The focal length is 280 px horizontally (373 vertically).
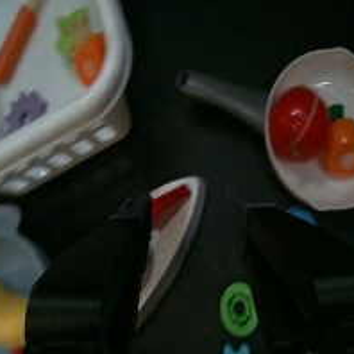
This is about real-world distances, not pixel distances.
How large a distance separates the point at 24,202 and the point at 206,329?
23.9 centimetres

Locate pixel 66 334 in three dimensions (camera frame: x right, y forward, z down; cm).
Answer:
(-2.8, 7.0, 3.0)

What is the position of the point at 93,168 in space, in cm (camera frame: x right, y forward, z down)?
(-9.8, 33.0, -0.7)

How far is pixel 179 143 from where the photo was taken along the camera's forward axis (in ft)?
1.055

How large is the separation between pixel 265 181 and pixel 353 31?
0.568 ft

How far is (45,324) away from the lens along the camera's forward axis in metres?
0.070

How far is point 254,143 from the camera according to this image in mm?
308

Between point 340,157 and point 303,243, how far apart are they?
219 millimetres

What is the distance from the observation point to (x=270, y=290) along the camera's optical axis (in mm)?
112

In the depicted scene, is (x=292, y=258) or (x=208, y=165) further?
(x=208, y=165)

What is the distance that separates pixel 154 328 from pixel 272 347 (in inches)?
7.63

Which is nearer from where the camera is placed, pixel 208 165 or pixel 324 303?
pixel 324 303

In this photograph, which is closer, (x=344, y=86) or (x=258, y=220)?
(x=258, y=220)

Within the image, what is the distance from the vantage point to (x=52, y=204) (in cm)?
32.9

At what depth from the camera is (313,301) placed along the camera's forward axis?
73mm

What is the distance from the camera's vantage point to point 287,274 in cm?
8.7

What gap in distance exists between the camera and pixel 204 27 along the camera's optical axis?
359 millimetres
